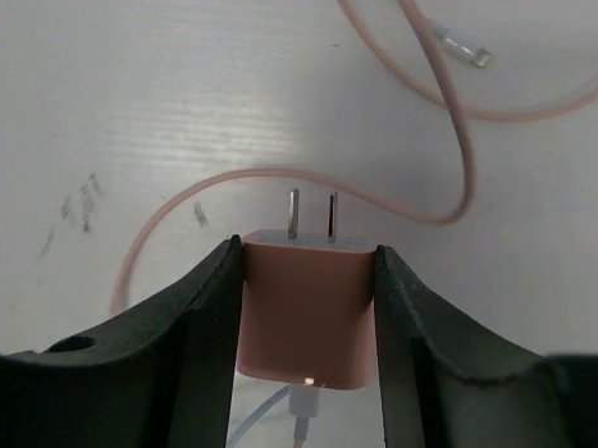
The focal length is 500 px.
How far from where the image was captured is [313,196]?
8.24 inches

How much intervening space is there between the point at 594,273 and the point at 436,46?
121mm

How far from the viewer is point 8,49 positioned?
0.201 m

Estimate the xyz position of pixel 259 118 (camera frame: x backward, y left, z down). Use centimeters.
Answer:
(-20.4, 1.6, -4.3)

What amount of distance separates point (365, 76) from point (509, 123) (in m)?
0.063

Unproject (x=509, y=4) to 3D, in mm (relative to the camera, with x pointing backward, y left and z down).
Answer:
(-192, -85, -89)

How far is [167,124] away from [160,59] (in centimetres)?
2.6

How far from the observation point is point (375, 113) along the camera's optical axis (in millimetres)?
202

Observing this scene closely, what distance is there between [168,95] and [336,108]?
6.8cm

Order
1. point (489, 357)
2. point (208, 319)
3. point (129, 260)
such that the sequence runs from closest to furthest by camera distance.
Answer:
point (489, 357) → point (208, 319) → point (129, 260)

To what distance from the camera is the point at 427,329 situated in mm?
85

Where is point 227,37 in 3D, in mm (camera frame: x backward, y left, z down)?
(-198, 29, -74)

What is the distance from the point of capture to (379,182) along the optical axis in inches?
8.16

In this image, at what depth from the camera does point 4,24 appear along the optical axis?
0.200m

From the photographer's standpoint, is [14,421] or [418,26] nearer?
[14,421]

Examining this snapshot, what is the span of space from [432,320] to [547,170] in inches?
5.78

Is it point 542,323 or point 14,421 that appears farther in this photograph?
point 542,323

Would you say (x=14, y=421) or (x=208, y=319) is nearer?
(x=14, y=421)

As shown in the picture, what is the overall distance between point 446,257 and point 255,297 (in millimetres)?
103

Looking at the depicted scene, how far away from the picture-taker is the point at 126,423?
0.066 metres

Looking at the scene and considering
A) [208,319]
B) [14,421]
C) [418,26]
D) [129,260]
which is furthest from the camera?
[129,260]

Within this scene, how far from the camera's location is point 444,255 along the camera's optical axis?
0.212 metres

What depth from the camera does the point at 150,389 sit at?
7.4cm
